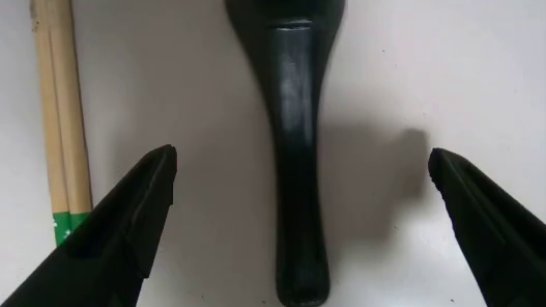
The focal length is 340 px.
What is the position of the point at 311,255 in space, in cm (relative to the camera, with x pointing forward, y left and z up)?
(14.5, -1.6, -4.4)

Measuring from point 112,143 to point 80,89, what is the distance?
0.087 feet

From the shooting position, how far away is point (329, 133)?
14.9 centimetres

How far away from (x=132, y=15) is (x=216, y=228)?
99 millimetres

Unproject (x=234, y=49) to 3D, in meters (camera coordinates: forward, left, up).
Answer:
(0.148, 0.017, 0.045)

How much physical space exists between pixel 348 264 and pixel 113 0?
154 mm

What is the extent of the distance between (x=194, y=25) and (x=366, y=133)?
3.44 inches

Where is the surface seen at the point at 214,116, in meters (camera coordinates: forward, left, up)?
(0.150, 0.025, 0.016)

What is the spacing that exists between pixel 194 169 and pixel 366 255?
87mm

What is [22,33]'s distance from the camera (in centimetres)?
14.6

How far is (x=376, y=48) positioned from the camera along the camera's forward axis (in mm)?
147

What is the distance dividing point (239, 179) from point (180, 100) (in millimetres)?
43

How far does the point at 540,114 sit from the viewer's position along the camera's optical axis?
0.148 m

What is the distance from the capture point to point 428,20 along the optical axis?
0.146 m

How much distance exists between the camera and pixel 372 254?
15.3 centimetres

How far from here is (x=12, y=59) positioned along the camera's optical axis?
146 mm

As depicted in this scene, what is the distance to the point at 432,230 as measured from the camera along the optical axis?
0.151m

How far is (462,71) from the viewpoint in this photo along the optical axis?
0.147 metres
